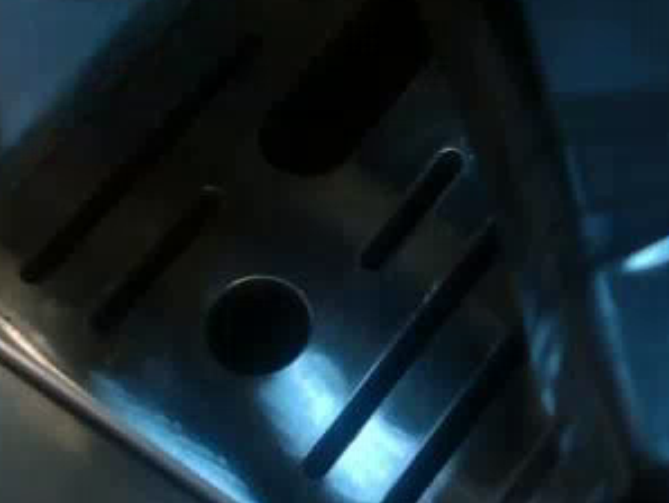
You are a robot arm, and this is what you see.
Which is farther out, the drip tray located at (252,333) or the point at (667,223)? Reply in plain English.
Comparing the drip tray located at (252,333) with the point at (667,223), the object at greater depth is the drip tray located at (252,333).

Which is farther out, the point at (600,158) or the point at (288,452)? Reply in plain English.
Comparing the point at (600,158) with the point at (288,452), the object at greater depth is the point at (288,452).

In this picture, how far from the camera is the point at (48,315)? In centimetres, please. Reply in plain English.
Along the camera's viewing axis, the point at (48,315) is 25.4 centimeters out.

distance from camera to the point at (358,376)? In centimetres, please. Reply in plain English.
The point at (358,376) is at a depth of 24.3 centimeters.

